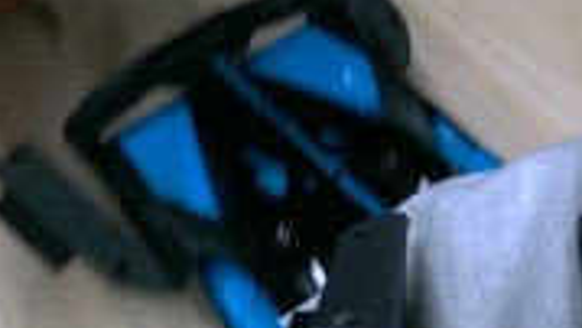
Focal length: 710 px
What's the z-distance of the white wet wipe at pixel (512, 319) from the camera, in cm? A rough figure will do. Close to 8 cm.
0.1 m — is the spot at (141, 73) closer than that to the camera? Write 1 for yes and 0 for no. 0
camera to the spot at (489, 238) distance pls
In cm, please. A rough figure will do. Depth: 9 cm.
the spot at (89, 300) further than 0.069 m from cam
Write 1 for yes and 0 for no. 1
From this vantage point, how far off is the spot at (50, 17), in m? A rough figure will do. Roughly 0.24 m from the viewpoint.
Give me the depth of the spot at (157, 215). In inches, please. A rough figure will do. Roughly 6 in from the viewpoint.
